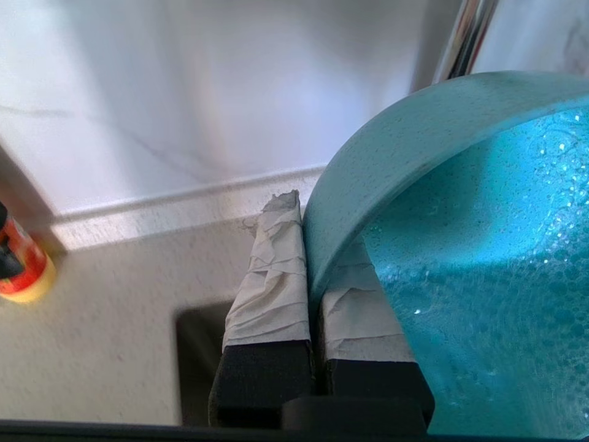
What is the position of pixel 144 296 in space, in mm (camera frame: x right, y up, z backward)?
(-150, -75, -383)

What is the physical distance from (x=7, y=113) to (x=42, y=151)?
0.042 metres

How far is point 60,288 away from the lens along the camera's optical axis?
39.1 cm

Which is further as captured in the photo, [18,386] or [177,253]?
[177,253]

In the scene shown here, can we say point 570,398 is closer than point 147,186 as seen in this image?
Yes

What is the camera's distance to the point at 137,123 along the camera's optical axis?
33.9 centimetres

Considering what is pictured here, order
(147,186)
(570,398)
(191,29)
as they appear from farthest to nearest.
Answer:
(147,186) > (191,29) > (570,398)

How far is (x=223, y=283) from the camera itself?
0.395 metres

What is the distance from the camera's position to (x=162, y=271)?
402 millimetres

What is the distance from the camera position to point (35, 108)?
305 mm

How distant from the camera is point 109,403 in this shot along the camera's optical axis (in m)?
0.319

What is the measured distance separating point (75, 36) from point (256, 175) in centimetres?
20.3

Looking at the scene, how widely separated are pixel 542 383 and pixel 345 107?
11.14 inches

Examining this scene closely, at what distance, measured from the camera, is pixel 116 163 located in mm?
363

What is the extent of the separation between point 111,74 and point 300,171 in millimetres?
203

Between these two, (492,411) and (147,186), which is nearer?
(492,411)

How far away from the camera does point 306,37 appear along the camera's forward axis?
324 millimetres

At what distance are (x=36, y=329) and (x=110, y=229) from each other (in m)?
0.120

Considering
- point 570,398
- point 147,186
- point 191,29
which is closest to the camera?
point 570,398

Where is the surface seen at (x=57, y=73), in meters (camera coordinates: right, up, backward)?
(-0.181, 0.113, -0.289)

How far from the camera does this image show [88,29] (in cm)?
27.3

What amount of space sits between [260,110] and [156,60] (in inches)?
3.93

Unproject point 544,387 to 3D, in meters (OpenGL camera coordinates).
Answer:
(0.098, -0.066, -0.163)
